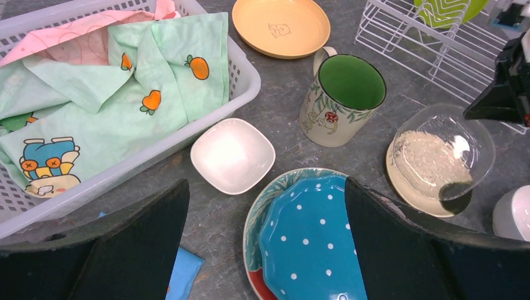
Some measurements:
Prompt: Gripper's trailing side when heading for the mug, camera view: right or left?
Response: left

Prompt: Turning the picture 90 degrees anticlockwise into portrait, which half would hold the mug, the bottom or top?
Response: top

